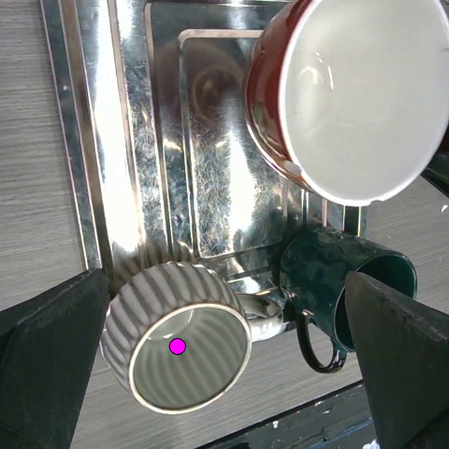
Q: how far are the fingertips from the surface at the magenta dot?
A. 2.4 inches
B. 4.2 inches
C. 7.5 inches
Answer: C.
